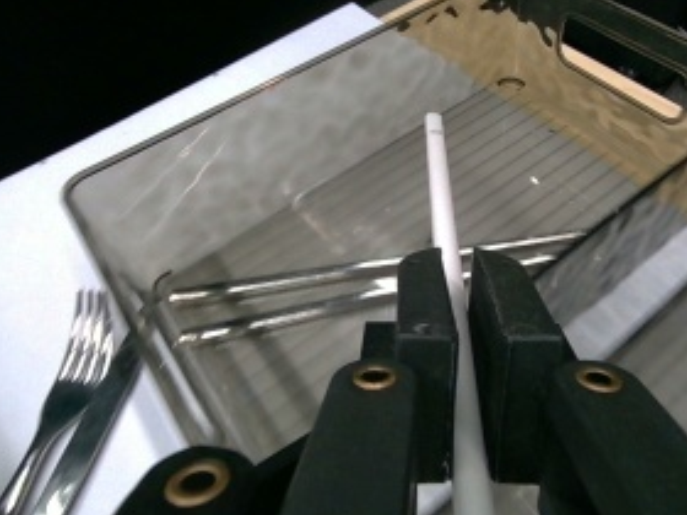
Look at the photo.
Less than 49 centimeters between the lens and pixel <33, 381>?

Yes

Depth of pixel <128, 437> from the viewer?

About 24.3 centimeters

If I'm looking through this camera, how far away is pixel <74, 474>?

About 23.4 centimeters

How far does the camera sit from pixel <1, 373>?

About 27.4 centimeters

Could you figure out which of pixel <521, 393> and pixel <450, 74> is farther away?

Pixel <450, 74>

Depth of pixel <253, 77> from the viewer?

About 38.3 centimeters

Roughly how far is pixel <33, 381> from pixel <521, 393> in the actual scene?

About 26.3 centimeters

